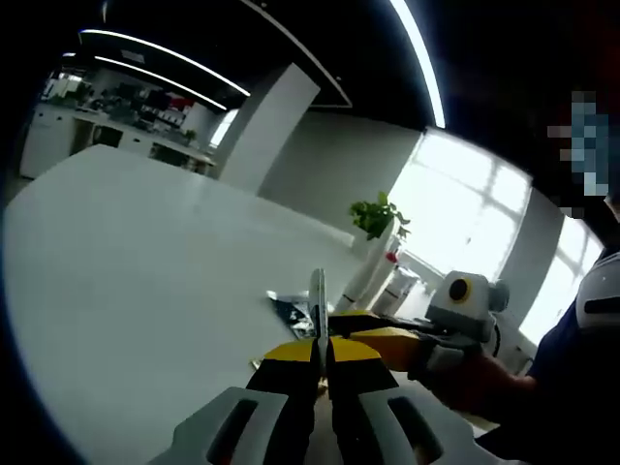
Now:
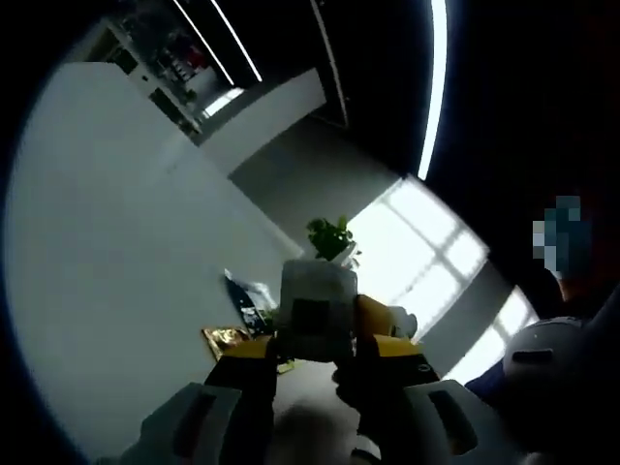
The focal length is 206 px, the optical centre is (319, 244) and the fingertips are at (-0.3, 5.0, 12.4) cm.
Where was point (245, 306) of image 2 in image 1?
[296, 322]
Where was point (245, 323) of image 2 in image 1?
[297, 337]
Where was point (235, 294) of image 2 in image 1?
[284, 313]
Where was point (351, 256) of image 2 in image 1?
[399, 226]
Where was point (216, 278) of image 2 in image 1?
[259, 301]
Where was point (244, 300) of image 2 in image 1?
[294, 315]
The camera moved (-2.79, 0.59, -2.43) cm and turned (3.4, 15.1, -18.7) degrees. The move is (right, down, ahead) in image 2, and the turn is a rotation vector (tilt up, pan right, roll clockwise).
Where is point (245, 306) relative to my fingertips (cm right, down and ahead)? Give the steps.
In image 1: (296, 322)
Lens distortion: too large to triangulate
Depth by eye ≈ 25.5 cm
Right of the camera ≈ -10.0 cm
Down from the camera ≈ 8.4 cm
From the fingertips = (right, down, depth) - fingertips = (-10.0, 8.4, 25.5) - (-0.3, 5.0, 12.4) = (-9.7, 3.4, 13.1) cm
Between the fingers? no
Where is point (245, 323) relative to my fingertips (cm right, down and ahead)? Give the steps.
In image 1: (297, 337)
Lens distortion: too large to triangulate
Depth by eye ≈ 22.8 cm
Right of the camera ≈ -9.1 cm
Down from the camera ≈ 9.7 cm
From the fingertips = (right, down, depth) - fingertips = (-9.1, 9.7, 22.8) - (-0.3, 5.0, 12.4) = (-8.8, 4.7, 10.4) cm
Between the fingers? no
